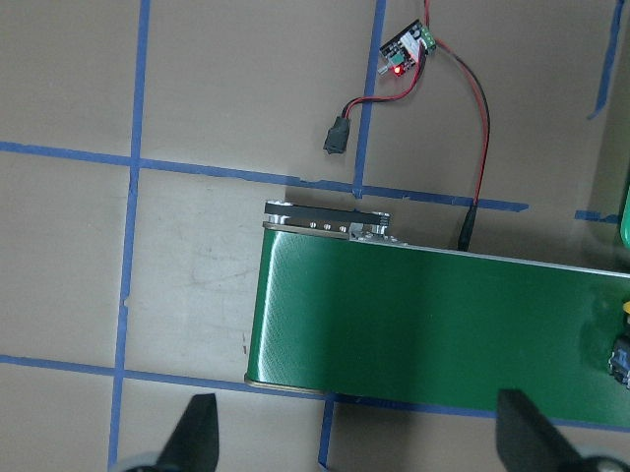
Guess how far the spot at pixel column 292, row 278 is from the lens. 42.7 cm
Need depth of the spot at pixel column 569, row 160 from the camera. 48.6 cm
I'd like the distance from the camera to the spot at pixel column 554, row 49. 47.2 cm
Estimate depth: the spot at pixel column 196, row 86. 47.6 cm
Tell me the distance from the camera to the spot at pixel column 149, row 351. 51.2 cm
